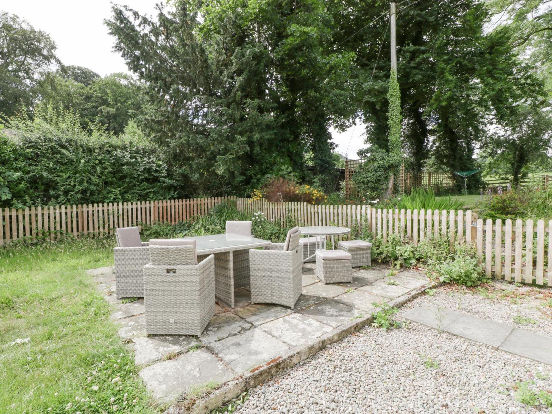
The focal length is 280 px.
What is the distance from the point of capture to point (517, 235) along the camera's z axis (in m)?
3.92

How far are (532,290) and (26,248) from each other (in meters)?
9.59

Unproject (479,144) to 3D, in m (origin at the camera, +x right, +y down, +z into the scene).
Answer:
(14.76, -4.56, 20.30)

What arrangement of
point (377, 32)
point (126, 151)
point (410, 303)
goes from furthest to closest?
point (377, 32), point (126, 151), point (410, 303)

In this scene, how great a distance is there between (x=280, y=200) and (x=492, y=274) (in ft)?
16.2

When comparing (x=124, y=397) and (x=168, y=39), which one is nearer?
(x=124, y=397)

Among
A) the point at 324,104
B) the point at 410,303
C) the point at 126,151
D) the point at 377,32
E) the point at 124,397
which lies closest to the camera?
the point at 124,397

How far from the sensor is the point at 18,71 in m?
19.9

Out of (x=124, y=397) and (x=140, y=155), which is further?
(x=140, y=155)

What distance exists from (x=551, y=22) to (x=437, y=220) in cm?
1773

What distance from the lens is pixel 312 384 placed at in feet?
6.62

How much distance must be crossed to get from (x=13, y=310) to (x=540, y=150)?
25.5 meters

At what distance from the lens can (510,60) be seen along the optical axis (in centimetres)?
1303

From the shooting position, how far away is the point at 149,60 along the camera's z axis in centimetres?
888

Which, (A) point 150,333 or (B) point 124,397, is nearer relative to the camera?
(B) point 124,397

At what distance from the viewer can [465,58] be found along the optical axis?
13.1 meters

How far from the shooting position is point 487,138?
19734mm

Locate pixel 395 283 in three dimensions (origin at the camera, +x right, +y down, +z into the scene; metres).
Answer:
(1.74, 1.11, 4.05)

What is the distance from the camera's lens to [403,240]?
16.8 ft

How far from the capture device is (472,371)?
7.01 ft

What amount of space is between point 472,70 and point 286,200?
483 inches

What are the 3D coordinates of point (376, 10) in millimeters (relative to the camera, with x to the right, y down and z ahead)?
(5324, -10443, 14852)

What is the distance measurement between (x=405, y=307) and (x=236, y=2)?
11056mm
